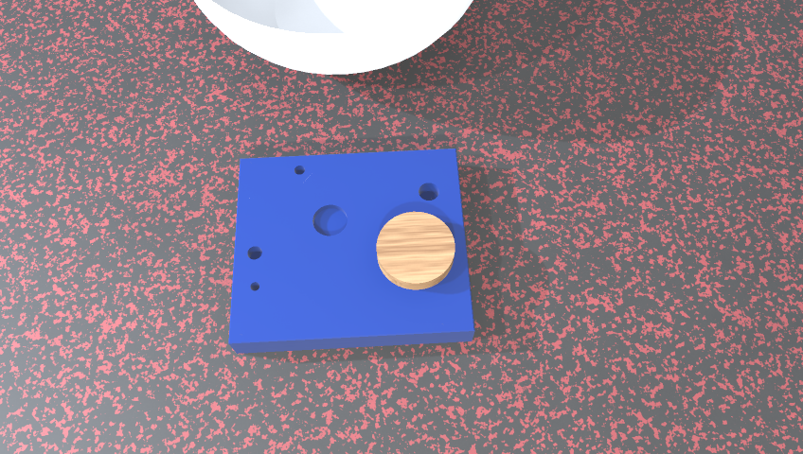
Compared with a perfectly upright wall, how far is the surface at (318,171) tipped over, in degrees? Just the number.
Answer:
90
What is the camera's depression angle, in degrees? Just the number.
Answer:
64
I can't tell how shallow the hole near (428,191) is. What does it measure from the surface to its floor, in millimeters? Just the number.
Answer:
9
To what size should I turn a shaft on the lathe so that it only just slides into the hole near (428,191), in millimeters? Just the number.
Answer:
10
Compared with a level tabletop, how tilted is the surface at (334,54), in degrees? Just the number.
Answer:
81
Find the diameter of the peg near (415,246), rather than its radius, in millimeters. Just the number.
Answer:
37
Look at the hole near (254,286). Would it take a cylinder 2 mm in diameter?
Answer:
yep
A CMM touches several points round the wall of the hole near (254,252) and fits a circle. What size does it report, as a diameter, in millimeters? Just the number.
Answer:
7
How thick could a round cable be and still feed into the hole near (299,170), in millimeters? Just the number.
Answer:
5
